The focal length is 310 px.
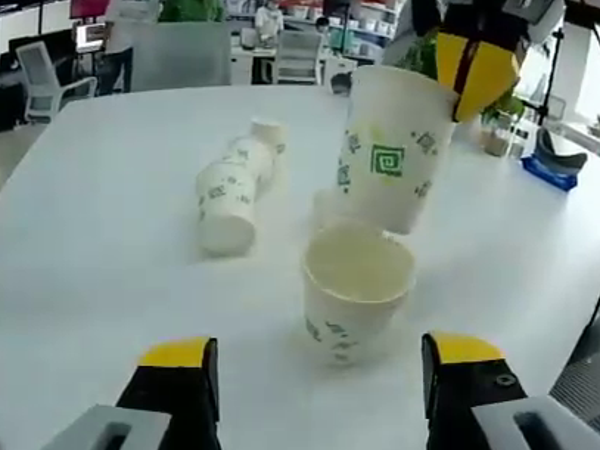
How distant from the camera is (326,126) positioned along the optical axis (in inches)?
28.64

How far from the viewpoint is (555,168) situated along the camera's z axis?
0.58 meters

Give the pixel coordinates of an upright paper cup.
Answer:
(356,291)

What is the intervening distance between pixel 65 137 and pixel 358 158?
0.70 meters

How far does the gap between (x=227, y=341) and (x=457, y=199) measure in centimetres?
41.4

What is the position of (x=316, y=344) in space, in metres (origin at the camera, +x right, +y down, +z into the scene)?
(0.011, 0.092, 0.228)

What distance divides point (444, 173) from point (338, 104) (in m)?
0.52

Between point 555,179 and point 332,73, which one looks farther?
point 332,73

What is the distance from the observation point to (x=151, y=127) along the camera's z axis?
619mm

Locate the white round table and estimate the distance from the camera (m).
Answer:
(61, 239), 0.292 m

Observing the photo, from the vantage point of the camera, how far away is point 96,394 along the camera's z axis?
0.17 meters

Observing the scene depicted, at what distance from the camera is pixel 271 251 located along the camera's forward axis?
0.33 m

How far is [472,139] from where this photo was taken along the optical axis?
807mm

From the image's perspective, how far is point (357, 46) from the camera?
165.76 inches

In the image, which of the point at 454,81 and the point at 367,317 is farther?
the point at 367,317

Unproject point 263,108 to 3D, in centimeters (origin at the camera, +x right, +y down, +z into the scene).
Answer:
(-10.5, -32.0, 81.6)

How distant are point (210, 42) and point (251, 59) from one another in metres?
1.57

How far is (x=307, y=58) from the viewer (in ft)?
8.66

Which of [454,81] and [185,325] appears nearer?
[454,81]
